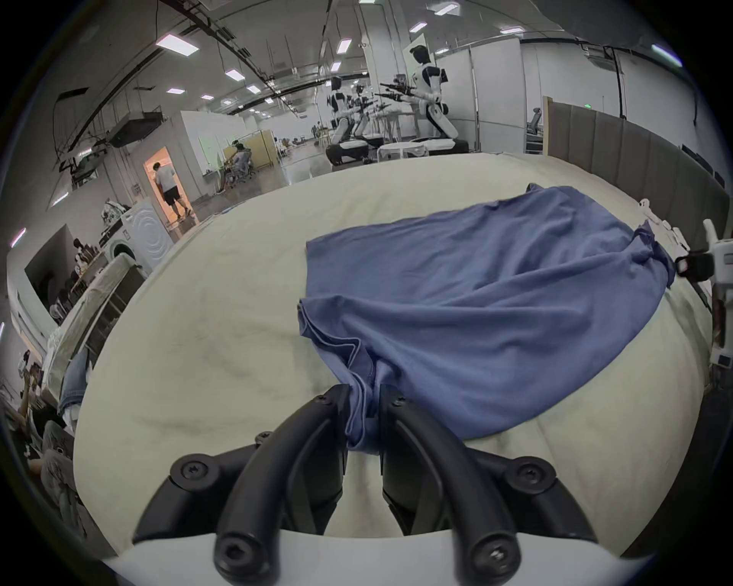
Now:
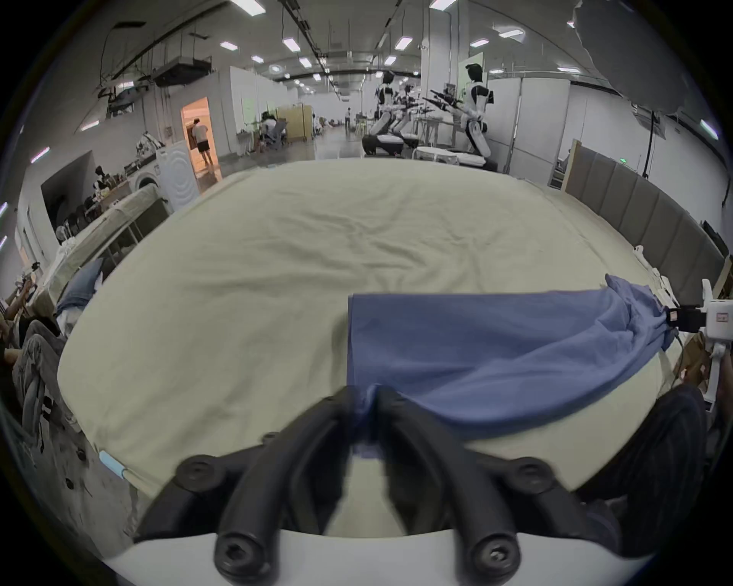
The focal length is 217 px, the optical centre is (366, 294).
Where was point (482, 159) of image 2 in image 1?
[451, 141]
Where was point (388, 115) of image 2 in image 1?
[346, 121]
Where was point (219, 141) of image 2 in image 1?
[188, 186]
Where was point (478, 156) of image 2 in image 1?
[446, 139]
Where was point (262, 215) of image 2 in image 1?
[202, 293]
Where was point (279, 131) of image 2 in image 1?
[246, 162]
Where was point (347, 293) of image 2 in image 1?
hidden
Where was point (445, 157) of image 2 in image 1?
[412, 150]
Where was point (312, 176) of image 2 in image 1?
[262, 216]
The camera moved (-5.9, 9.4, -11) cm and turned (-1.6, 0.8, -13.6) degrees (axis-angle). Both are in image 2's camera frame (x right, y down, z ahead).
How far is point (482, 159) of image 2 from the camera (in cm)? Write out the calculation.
Match in image 1: (451, 141)
Lens distortion: too large to triangulate
Depth by eye ≈ 203.6 cm
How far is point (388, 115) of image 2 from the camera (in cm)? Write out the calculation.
Match in image 1: (346, 121)
Lens distortion: too large to triangulate
Depth by eye ≈ 286.0 cm
